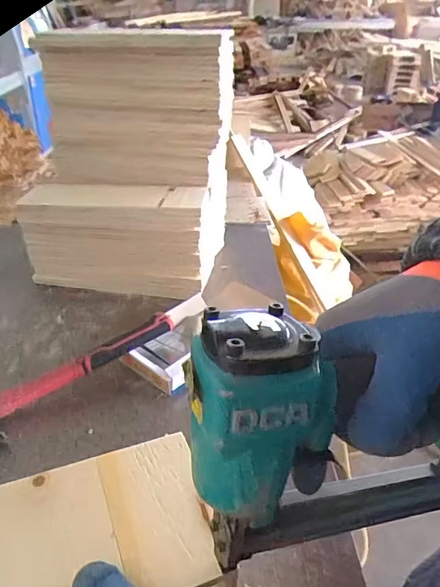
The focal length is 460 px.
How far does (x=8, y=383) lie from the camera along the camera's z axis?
2.346ft

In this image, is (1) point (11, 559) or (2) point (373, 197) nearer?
(1) point (11, 559)

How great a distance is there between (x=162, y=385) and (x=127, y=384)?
0.063 meters

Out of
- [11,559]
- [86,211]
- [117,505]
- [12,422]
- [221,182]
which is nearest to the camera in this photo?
[11,559]

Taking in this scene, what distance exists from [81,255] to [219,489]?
75.8 cm

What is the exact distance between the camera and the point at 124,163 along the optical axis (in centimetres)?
95.8

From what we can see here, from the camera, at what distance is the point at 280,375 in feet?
0.687

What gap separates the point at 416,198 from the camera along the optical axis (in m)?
2.418

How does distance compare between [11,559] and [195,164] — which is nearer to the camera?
[11,559]

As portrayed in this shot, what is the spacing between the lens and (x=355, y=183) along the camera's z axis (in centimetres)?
249.4

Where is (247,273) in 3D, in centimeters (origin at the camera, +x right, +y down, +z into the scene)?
(6.0, -4.3, 100.5)

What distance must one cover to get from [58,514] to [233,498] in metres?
0.150

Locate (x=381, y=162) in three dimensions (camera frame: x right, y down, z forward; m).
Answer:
(0.900, -0.731, 2.569)

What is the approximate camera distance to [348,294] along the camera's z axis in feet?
6.124

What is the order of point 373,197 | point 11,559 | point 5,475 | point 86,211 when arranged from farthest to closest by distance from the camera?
point 373,197
point 86,211
point 5,475
point 11,559

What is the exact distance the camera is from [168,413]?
642 mm

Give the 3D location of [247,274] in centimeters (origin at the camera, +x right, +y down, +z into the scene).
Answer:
(6.0, -4.2, 100.1)

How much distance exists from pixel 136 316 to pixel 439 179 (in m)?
2.111

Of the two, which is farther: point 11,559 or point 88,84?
point 88,84

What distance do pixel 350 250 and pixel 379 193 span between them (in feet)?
1.103

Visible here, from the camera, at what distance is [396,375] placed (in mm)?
253

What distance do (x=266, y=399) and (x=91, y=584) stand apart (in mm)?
161

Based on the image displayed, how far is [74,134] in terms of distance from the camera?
969mm
